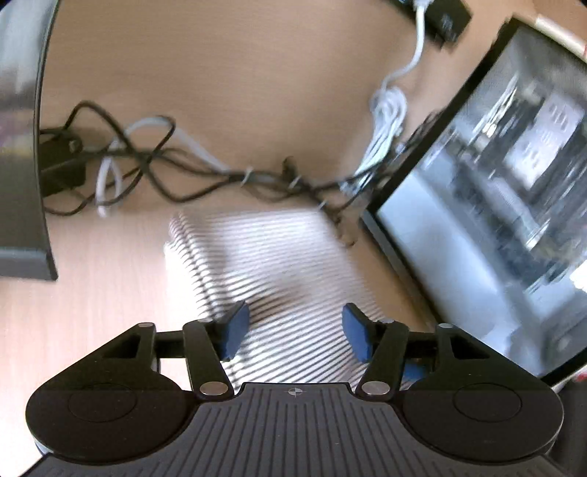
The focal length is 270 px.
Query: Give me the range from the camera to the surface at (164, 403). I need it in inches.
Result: Roughly 2.1 inches from the viewpoint.
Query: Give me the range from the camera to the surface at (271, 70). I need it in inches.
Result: Roughly 9.6 inches from the viewpoint.
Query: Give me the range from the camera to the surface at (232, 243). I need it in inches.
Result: Roughly 6.4 inches from the viewpoint.
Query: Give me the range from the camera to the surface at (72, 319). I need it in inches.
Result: Roughly 5.5 inches from the viewpoint.
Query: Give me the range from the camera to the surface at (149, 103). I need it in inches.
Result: Roughly 8.5 inches from the viewpoint.
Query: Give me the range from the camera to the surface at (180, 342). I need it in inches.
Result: Roughly 3.3 inches from the viewpoint.
